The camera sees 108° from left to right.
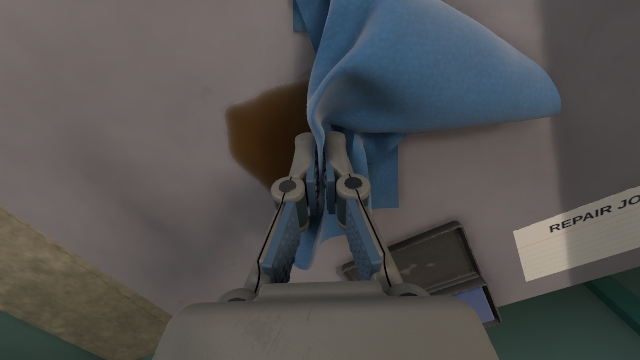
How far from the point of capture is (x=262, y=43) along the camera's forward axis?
0.133m

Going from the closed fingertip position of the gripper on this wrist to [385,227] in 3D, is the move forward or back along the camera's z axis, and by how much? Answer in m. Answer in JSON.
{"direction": "forward", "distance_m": 0.063}

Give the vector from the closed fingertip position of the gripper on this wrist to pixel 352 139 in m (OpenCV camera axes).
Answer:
(0.019, -0.015, 0.007)

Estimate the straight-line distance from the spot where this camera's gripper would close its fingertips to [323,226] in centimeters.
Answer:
5.1

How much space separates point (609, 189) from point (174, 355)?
0.931 ft

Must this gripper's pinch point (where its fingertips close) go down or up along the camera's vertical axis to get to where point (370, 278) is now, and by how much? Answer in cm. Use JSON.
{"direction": "down", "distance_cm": 4.4}

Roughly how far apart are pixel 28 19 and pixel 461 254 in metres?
0.335

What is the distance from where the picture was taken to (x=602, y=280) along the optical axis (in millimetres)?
576

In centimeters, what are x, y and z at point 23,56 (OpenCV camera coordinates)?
(-17.3, -7.2, 13.7)

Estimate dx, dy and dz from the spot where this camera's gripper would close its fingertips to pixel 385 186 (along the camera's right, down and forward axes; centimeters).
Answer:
(4.8, 1.5, 3.9)

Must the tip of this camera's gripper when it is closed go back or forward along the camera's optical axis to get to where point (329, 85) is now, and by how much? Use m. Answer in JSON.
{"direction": "back", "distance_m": 0.033}

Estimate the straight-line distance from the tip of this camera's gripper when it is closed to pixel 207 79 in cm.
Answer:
8.6

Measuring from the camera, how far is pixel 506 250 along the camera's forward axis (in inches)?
8.32

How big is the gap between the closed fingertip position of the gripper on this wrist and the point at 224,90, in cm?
7.6

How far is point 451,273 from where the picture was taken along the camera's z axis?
0.223 meters

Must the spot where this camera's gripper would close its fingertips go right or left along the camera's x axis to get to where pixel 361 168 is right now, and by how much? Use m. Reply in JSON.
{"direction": "right", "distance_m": 0.025}

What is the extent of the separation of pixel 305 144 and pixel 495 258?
0.212 meters

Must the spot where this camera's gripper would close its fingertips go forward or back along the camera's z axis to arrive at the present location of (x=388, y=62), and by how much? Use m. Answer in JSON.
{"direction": "back", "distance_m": 0.036}

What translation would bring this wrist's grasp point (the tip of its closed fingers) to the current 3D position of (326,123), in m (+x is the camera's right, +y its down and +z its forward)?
(0.003, -0.024, 0.006)

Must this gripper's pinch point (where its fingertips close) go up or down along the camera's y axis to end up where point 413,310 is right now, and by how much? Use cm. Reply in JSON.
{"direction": "down", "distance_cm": 3.8}
